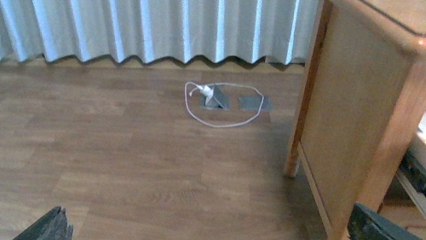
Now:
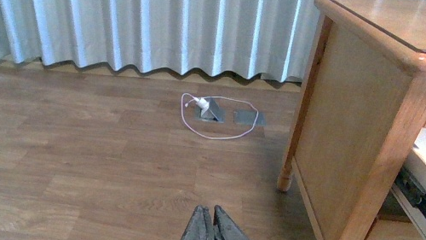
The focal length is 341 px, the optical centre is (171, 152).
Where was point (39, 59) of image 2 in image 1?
[42, 55]
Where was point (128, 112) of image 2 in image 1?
[132, 104]
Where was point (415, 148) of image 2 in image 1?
[419, 132]
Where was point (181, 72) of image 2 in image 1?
[184, 60]
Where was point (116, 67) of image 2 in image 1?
[119, 59]
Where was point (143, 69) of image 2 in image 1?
[146, 59]
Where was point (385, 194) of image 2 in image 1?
[390, 179]
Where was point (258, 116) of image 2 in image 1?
[263, 101]
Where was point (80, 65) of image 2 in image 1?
[83, 59]
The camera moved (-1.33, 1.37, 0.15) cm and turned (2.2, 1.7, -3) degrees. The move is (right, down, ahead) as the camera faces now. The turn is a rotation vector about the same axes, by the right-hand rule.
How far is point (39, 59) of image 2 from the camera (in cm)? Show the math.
In image 1: (42, 55)
Lens distortion: small
With the camera's turn undone = (42, 55) rotated by (-2.2, -1.7, 3) degrees = (37, 61)
Disparity in x = 37 - 39 = -2 px, too small to triangulate
Estimated depth ≈ 178.8 cm
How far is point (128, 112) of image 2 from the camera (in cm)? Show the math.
In image 1: (132, 104)
Lens distortion: small
With the camera's turn undone = (132, 104) rotated by (-2.2, -1.7, 3) degrees = (124, 115)
Disparity in x = 124 - 128 = -4 px, too small to triangulate
Estimated depth ≈ 136.8 cm
